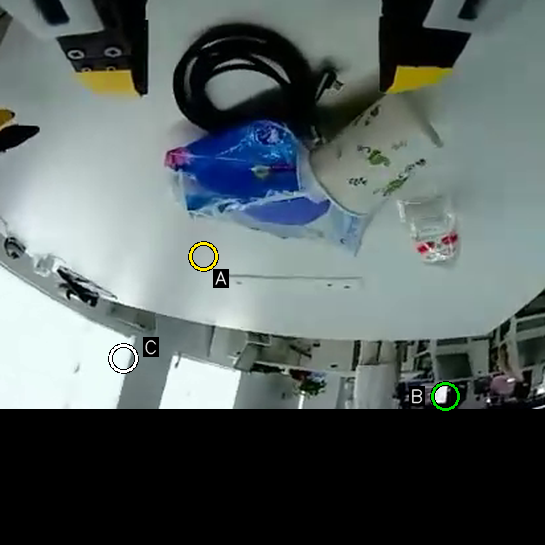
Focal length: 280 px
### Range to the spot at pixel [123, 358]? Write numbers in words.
Two hundred thirty-two centimetres.

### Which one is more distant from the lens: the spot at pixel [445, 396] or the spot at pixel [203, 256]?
The spot at pixel [445, 396].

